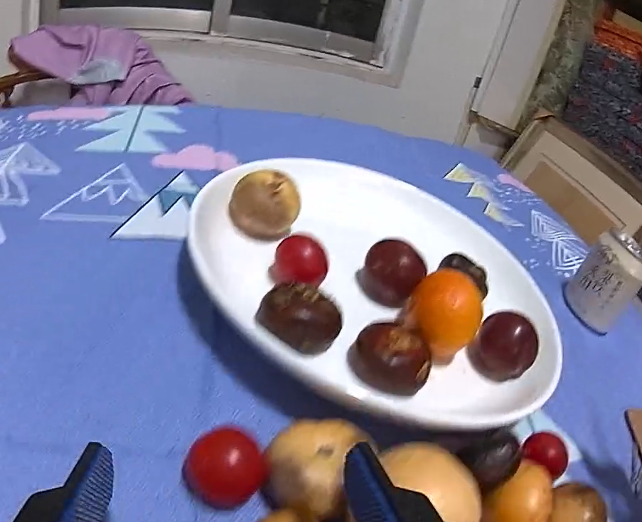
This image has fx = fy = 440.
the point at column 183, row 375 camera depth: 197 millimetres
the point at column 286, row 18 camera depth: 1275 millimetres
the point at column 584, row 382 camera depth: 300 millimetres
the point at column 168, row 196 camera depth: 325 millimetres
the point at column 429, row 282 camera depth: 236 millimetres
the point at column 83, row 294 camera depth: 220 millimetres
